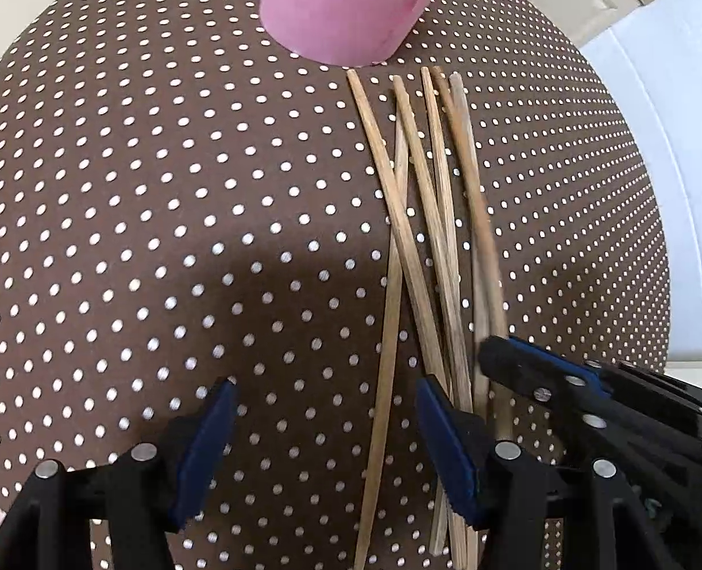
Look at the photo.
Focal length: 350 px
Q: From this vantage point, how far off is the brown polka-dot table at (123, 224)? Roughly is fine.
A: 113 mm
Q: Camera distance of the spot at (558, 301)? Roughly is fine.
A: 177 mm
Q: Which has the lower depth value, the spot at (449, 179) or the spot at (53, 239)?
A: the spot at (53, 239)
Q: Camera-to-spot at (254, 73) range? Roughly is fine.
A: 136 mm
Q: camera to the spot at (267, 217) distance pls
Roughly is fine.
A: 130 mm
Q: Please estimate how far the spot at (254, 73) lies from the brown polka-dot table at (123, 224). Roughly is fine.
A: 88 mm
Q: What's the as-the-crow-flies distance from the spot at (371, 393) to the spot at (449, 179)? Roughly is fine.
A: 104 mm
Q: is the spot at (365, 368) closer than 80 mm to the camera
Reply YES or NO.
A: NO
